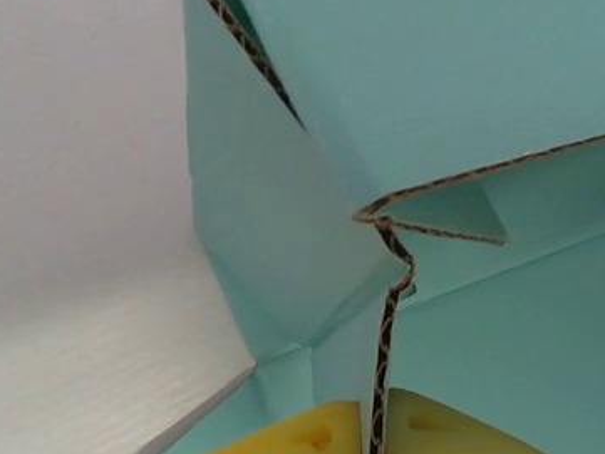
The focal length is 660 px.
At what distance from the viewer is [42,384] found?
0.520ft

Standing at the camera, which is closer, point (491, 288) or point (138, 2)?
point (138, 2)

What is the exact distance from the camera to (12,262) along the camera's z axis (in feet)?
0.519

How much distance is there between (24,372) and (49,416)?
12 millimetres

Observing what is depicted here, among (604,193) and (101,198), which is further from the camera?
(604,193)

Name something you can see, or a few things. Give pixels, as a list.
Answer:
- box [584, 5]

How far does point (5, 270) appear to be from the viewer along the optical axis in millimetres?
158

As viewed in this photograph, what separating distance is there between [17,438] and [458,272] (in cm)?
11.9

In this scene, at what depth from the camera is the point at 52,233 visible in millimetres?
161

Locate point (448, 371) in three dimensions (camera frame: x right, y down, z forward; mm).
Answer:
(41, 41, 186)

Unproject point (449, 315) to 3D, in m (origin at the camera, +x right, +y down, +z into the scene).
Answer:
(0.042, 0.025, 0.187)

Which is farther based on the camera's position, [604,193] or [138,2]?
[604,193]

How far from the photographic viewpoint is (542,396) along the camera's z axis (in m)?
0.193

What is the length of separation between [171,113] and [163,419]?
7.6 centimetres

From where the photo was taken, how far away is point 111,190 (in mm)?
165

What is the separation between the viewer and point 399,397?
9.0 centimetres

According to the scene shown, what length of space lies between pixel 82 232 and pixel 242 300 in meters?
0.042

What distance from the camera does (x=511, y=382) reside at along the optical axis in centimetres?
19.1
